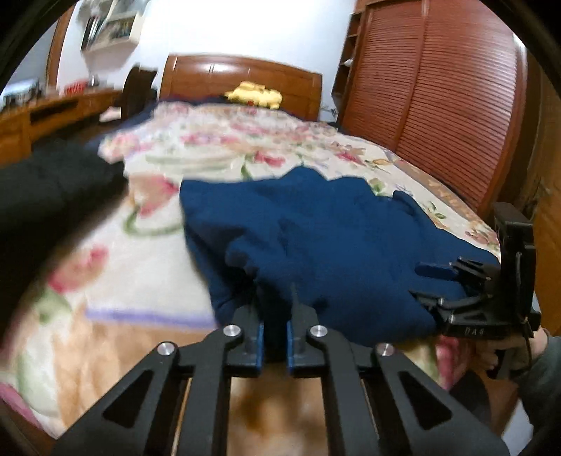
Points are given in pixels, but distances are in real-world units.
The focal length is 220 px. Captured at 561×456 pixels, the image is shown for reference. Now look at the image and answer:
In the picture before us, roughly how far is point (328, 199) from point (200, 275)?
0.687ft

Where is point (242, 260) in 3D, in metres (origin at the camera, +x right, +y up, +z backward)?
(-0.025, -0.019, -0.144)

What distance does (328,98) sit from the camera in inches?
73.14

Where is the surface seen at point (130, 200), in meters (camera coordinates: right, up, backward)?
(-0.233, 0.051, -0.277)

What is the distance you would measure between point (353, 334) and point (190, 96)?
1.917 meters

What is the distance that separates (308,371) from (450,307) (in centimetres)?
16.5

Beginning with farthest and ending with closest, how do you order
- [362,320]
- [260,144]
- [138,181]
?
[260,144] → [138,181] → [362,320]

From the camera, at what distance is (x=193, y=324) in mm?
141

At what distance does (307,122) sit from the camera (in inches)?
61.58

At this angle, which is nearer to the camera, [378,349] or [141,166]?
[378,349]

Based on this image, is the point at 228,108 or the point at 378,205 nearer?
the point at 378,205

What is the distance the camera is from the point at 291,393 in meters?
0.111

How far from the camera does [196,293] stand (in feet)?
0.567

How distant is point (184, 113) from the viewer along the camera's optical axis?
43.77 inches

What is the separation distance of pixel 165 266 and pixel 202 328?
0.281ft

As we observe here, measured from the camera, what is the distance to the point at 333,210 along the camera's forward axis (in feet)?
0.958

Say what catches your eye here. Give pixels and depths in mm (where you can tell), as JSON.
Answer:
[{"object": "floral blanket", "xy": [140, 253], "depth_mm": 199}, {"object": "dark blue garment", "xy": [333, 228]}]

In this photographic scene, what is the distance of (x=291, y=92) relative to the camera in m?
1.651
